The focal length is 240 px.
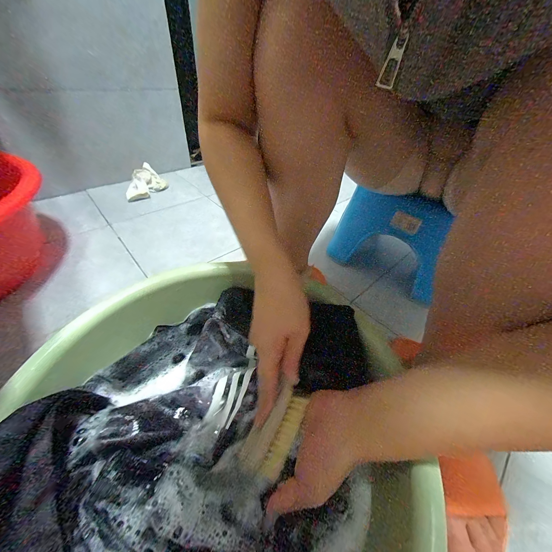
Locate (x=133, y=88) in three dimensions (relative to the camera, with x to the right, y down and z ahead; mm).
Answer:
(-446, -584, 736)

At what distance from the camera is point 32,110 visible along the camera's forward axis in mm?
579

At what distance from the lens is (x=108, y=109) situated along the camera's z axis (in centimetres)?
71.9

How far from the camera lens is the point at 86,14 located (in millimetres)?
604

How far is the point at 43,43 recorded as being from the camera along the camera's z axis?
56.0 cm

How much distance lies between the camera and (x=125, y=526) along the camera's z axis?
21.1cm

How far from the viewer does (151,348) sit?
0.980ft

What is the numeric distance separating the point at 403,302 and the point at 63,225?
0.847 metres

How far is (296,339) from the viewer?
243mm

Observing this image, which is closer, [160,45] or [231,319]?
[231,319]

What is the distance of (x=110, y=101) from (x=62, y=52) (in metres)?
0.127

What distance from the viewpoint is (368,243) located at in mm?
517

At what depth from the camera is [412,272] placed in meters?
0.440

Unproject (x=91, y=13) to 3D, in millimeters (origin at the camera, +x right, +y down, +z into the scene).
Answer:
(-476, -678, 609)

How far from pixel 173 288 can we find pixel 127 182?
2.142 feet

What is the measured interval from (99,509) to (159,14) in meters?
1.118

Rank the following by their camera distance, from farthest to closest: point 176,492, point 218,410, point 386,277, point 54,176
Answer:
point 54,176
point 386,277
point 218,410
point 176,492

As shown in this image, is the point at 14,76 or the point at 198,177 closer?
the point at 14,76

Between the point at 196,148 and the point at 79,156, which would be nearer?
the point at 79,156

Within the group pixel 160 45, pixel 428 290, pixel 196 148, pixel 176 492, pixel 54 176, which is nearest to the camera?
pixel 176 492

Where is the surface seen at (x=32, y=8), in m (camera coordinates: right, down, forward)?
(-0.548, -0.602, 0.530)

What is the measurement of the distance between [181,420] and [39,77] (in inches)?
34.26

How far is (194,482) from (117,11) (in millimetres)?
1076
